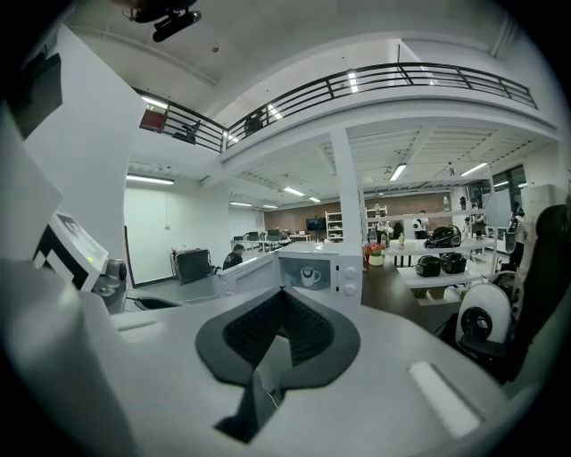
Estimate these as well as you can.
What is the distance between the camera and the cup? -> 65 centimetres
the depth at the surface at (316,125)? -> 158 centimetres
